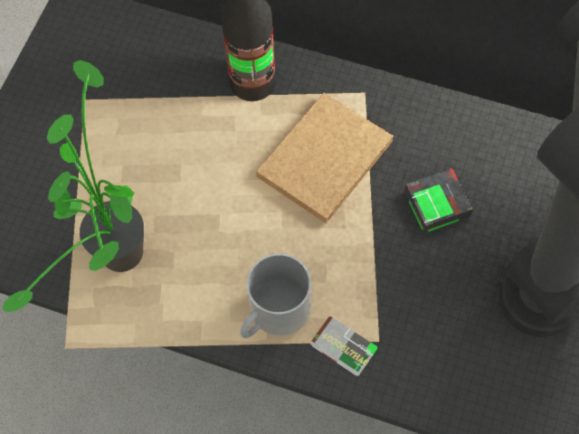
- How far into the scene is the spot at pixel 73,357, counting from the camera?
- approx. 2.11 m
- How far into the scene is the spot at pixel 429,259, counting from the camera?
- approx. 1.51 m
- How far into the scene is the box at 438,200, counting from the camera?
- approx. 1.52 m
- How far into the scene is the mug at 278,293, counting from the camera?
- approx. 1.48 m
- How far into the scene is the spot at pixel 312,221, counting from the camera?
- approx. 1.53 m
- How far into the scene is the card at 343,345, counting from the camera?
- approx. 1.45 m
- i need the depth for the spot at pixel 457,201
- approx. 1.51 m
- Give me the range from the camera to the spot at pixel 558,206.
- approx. 1.10 m
